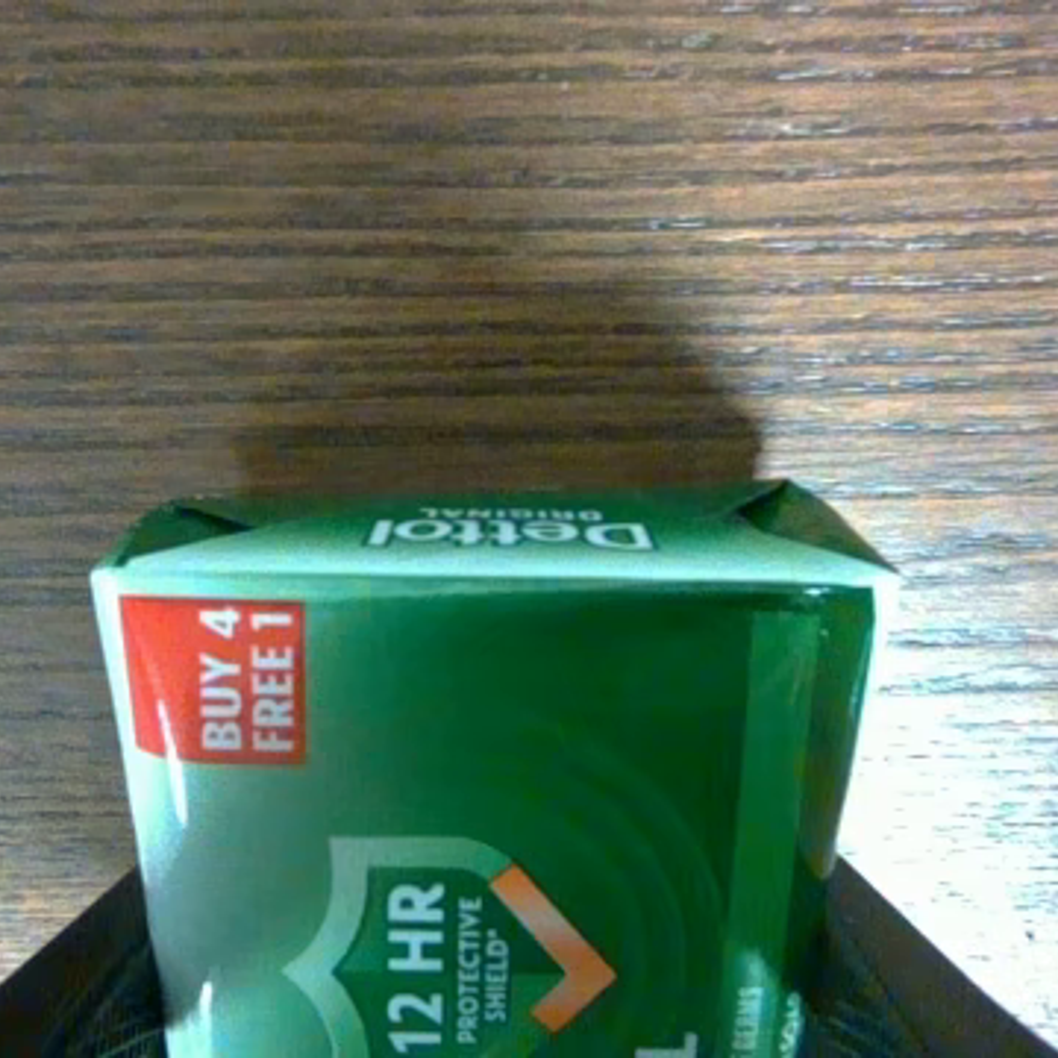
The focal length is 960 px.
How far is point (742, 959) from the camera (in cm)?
6.9
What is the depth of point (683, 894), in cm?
6.8
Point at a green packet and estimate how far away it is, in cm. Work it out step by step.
Position in the image: (495, 703)
Edge pixels: (131, 789), (848, 767)
Apparent size = √((848 − 131)² + (789 − 767)²) = 717 px
Real size ≈ 5.1 cm
Distance = focal length × real size / apparent size = 960 × 5.1 / 717 = 6.8 cm
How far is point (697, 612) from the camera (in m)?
0.064
